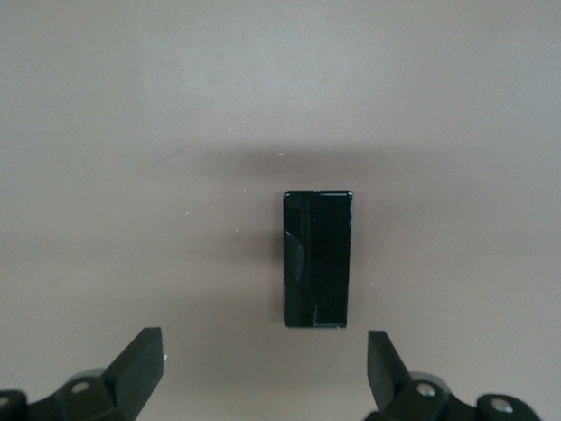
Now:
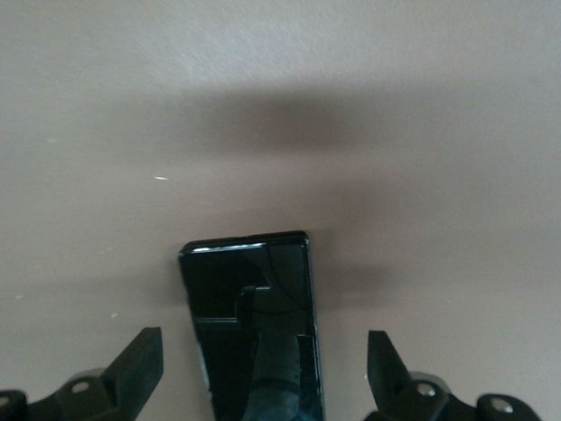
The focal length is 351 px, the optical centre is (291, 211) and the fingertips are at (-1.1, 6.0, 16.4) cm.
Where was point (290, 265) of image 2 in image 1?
[341, 208]
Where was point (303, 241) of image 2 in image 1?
[349, 194]
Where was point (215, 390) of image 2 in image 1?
[286, 291]
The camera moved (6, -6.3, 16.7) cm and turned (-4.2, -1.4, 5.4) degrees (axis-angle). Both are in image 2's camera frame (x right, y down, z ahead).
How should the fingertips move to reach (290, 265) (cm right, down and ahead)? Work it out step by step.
Match in image 1: (341, 208)
Lens distortion: small
Corrected for the turn = (341, 208) rotated by (4.2, 1.4, -5.4) degrees = (348, 177)
Disparity in y = 177 - 265 = -88 px
Pixels from centre = 177 - 211 = -34 px
Depth = (focal length * move down - pixels from centre * move ahead) / disparity = (351 * (-6.3) - (-34) * 16.7) / (-88) = (-2211.3 - (-567.8)) / (-88) = -1643.5 / (-88) = 18.7 cm
Right of the camera = (x - centre x) * depth / focal length = (290 - 291) * 18.7 / 351 = -0.1 cm
Down from the camera = (y - centre y) * depth / focal length = (265 - 211) * 18.7 / 351 = 2.9 cm
From the fingertips = (right, down, depth) - fingertips = (-0.1, 2.9, 18.7) - (-1.1, 6.0, 16.4) = (1.0, -3.1, 2.3) cm
Between the fingers? no
